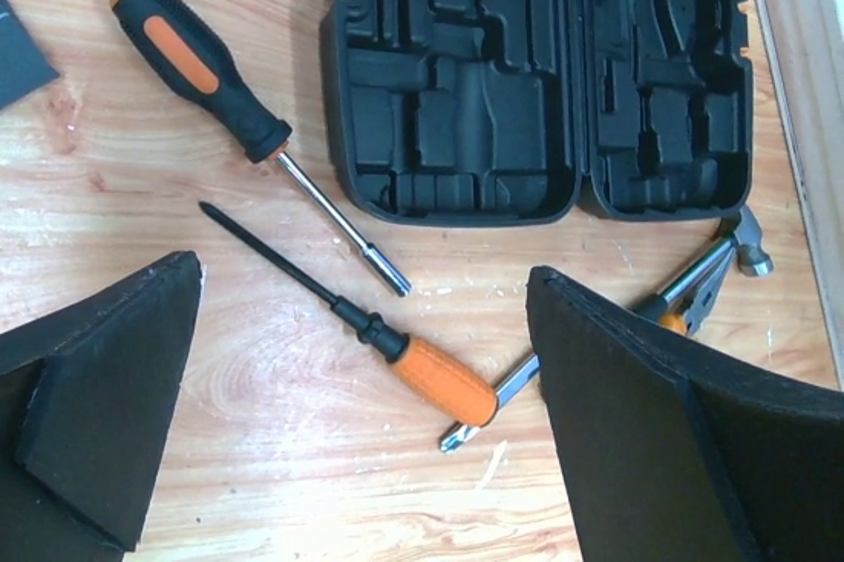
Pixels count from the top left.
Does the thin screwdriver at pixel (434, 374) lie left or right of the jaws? right
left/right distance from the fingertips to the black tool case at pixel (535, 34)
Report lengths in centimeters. 9.3 centimeters to the right
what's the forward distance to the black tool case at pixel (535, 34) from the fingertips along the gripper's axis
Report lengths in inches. about 8.2 inches
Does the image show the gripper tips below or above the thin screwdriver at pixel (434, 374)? above
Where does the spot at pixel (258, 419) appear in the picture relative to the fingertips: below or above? below
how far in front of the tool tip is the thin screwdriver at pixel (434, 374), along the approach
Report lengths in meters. about 0.046 meters
